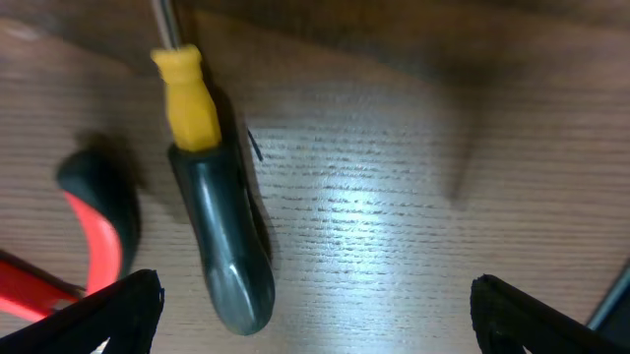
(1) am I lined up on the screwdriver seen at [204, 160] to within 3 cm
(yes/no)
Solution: no
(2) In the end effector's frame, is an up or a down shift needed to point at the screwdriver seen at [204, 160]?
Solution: up
